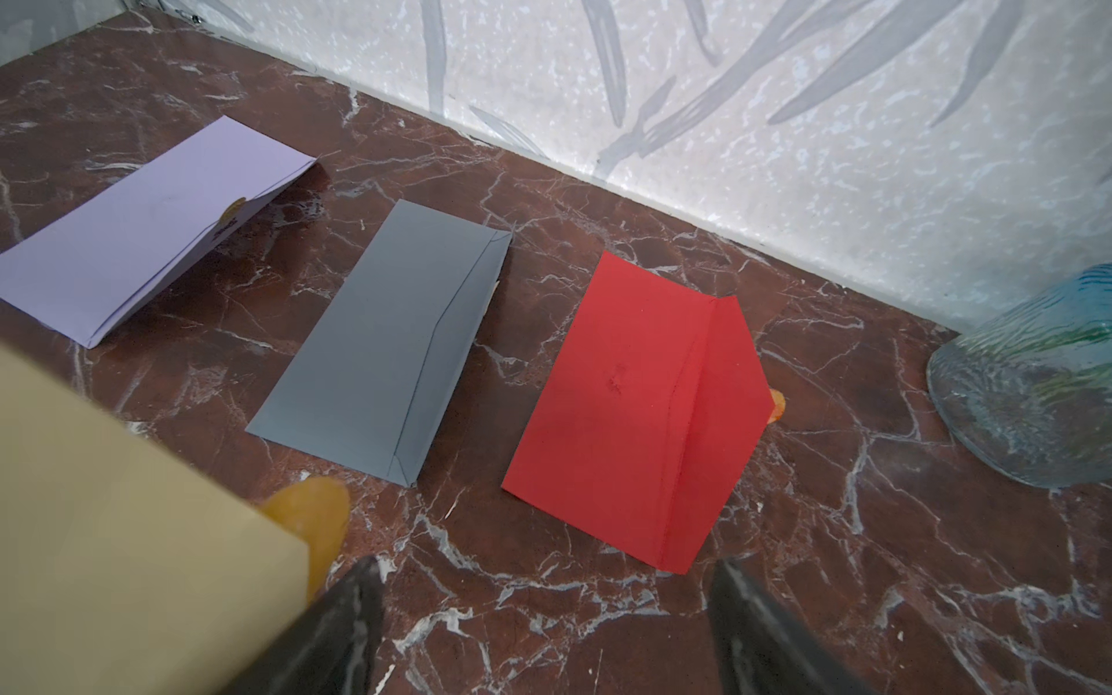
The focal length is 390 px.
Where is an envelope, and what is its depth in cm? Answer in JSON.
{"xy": [357, 401], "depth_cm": 26.8}
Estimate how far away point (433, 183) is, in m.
0.379
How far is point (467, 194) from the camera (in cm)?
37.8
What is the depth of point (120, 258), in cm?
29.3
